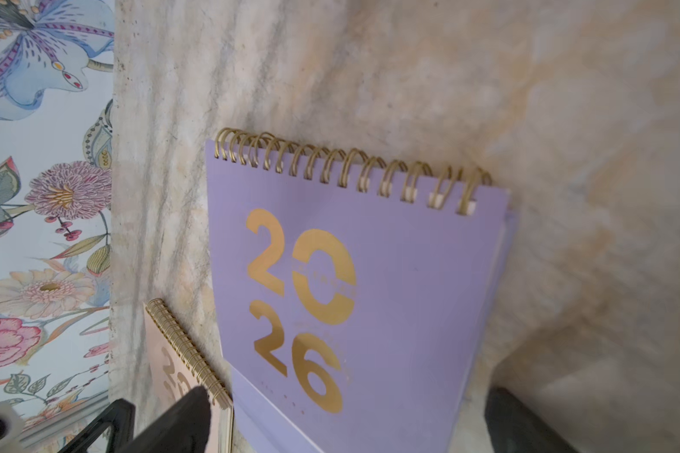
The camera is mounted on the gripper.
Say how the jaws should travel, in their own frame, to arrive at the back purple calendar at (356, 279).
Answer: Right by 0.1 cm, up by 2.9 cm and forward by 2.7 cm
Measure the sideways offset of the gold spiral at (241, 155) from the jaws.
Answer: Left by 5.2 cm
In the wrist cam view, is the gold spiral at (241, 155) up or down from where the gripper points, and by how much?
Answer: Up by 6.2 cm
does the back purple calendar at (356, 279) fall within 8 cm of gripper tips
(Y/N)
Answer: Y
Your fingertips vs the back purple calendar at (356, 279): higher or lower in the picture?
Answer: Lower
